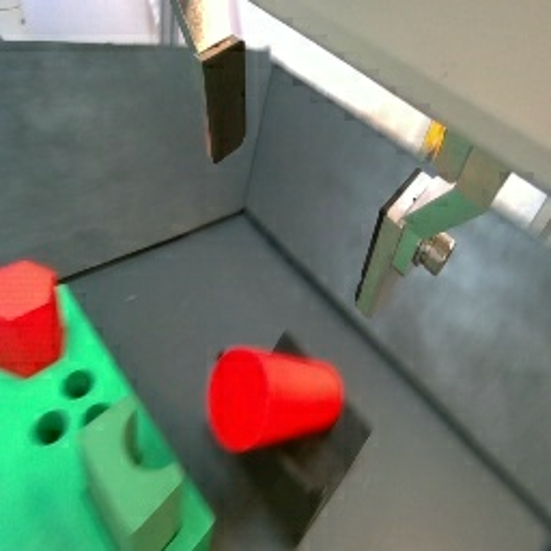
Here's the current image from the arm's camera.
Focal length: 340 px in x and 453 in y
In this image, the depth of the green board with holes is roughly 22 cm.
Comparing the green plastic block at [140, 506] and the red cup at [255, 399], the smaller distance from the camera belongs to the green plastic block.
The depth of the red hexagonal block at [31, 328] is 25 cm.
